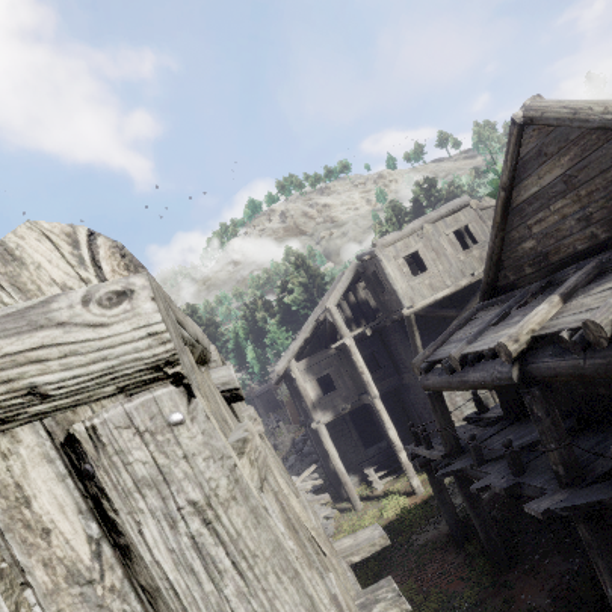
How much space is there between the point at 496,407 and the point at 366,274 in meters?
8.80

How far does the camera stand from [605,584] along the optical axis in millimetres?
7768

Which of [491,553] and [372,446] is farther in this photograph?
[372,446]

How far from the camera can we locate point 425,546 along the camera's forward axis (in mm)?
15847

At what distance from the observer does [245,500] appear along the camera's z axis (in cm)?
131

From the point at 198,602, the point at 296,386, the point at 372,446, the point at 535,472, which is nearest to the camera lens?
the point at 198,602

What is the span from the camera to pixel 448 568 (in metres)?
13.8

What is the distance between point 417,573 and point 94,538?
15.9 meters

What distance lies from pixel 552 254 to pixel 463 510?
10359 millimetres

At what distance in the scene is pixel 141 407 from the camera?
48.5 inches

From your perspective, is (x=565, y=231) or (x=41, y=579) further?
(x=565, y=231)

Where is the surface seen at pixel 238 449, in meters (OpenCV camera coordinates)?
(-0.26, 0.56, 1.82)

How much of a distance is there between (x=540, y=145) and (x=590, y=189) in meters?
1.26

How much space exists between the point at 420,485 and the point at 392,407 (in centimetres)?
579

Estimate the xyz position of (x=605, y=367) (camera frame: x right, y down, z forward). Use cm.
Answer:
(395, 85, 653)

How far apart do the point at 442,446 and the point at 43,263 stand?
1349 centimetres

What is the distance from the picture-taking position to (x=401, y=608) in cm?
402

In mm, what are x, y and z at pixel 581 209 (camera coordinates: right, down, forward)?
(4906, -1671, 9137)

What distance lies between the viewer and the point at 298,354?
2559 centimetres

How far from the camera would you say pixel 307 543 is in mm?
2739

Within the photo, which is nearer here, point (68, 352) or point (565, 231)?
point (68, 352)

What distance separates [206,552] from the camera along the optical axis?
3.86 feet

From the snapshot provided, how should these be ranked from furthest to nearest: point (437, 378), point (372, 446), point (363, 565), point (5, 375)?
point (372, 446) > point (363, 565) > point (437, 378) > point (5, 375)
